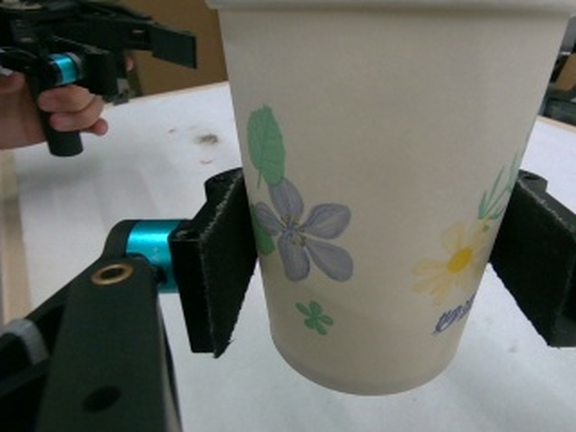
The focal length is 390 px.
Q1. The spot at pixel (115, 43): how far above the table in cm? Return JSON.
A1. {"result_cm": 11.1}

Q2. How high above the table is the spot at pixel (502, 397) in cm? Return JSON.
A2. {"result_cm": 0.0}

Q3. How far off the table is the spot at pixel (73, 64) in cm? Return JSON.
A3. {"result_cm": 11.5}

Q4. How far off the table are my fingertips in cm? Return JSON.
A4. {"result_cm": 9.6}

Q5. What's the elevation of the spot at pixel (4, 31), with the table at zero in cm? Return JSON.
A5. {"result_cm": 12.5}

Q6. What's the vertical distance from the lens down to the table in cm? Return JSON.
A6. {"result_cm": 16.7}

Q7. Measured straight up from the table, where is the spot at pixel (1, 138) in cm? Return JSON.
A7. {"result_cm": 4.8}

